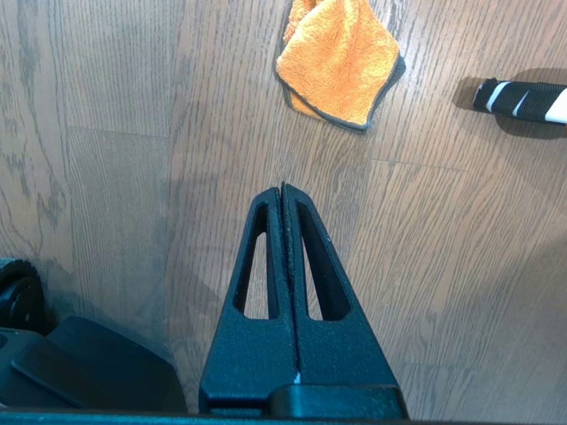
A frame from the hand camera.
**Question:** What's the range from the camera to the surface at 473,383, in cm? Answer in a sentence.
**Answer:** The surface at 473,383 lies at roughly 61.9 centimetres from the camera.

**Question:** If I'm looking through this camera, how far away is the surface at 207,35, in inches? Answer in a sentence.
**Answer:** Along the camera's viewing axis, the surface at 207,35 is 16.4 inches out.

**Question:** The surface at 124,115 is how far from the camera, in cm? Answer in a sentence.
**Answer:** In camera coordinates, the surface at 124,115 has a depth of 44.1 centimetres.

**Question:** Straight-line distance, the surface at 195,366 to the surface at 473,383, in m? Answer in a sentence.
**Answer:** Taking depth into account, the surface at 195,366 and the surface at 473,383 are 0.433 metres apart.

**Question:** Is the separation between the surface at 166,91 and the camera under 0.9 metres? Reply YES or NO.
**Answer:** YES

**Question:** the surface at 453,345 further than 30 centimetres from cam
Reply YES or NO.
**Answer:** YES

